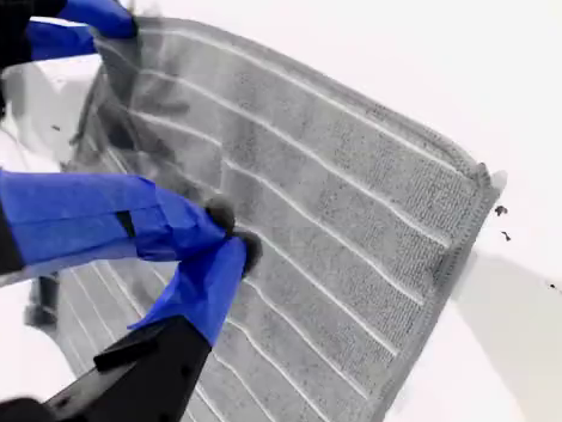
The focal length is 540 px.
I'm trying to tell which is farther from the camera, the surface at (126, 67) or the striped cloth at pixel (352, 202).
Answer:
It's the surface at (126, 67).
what depth is the surface at (511, 194) at
Answer:
Approximately 6.8 in.
Tell which is farther away: the surface at (347, 293) or the surface at (437, 65).
Answer:
I'd go with the surface at (347, 293).
How much more distant from the viewpoint is the surface at (307, 170) than the surface at (541, 212)?
Answer:
Around 2.7 in deeper.
